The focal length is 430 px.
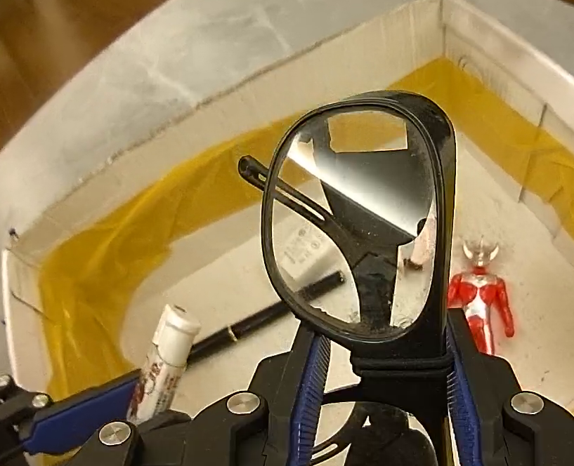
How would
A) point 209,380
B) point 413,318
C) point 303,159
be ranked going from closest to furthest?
point 413,318, point 303,159, point 209,380

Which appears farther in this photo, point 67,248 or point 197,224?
point 197,224

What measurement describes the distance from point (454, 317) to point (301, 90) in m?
0.17

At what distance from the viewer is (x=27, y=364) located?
192 mm

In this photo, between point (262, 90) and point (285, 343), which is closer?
point (262, 90)

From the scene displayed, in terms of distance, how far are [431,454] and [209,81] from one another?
0.41m

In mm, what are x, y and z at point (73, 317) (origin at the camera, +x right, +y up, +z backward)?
(-142, -55, -257)

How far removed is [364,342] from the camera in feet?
0.32

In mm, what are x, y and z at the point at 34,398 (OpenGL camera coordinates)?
(-99, -62, -136)

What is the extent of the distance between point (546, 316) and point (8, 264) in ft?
1.06

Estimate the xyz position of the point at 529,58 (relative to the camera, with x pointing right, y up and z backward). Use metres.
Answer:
(0.117, 0.087, -0.177)

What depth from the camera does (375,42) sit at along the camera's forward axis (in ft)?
0.75

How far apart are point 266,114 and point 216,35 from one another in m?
0.30

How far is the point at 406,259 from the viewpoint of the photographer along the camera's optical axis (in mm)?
98

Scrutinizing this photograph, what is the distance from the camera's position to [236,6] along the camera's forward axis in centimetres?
49.9

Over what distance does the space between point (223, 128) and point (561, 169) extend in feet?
0.61

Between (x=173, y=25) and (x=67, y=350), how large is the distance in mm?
445

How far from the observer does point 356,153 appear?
109 mm

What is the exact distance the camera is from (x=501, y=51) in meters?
0.19

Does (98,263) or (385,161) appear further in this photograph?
(98,263)

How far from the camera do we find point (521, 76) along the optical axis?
189 mm

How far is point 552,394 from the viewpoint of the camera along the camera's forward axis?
0.20 meters

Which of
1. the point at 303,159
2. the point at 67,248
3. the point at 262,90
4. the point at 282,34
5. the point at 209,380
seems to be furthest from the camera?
the point at 282,34
